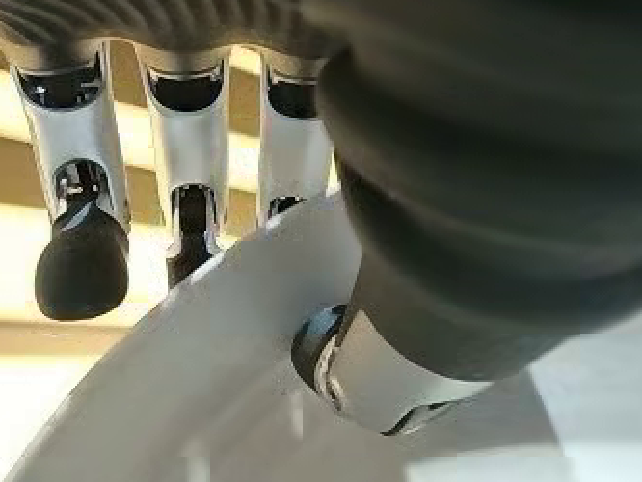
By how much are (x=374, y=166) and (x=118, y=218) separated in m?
0.085

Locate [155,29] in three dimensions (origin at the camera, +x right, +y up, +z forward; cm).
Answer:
(-2.6, 3.2, 9.6)

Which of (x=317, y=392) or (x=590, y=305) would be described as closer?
(x=590, y=305)

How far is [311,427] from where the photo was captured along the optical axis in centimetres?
12.4

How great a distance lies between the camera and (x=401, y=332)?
0.270 ft

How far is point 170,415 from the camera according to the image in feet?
0.341

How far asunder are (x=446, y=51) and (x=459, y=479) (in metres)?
0.096

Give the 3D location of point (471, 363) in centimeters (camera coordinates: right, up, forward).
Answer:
(1.9, -1.6, 8.2)

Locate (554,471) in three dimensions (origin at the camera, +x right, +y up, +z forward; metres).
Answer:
(0.047, -0.048, 0.127)

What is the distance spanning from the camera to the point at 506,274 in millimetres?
70

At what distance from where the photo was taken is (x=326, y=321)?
0.114 metres

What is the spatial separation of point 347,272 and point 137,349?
0.043m

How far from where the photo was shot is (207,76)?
5.75 inches

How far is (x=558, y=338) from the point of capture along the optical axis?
0.245 feet

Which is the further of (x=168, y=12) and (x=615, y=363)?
(x=615, y=363)

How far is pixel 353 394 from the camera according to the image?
0.100 m

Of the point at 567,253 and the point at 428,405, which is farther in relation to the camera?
the point at 428,405

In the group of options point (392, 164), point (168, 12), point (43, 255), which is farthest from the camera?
point (43, 255)

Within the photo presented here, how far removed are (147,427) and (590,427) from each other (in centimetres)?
9.1

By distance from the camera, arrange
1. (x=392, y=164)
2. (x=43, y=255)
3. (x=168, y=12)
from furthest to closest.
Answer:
(x=43, y=255) > (x=168, y=12) > (x=392, y=164)

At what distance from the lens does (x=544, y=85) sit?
2.21 inches

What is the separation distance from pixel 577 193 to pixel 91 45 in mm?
83
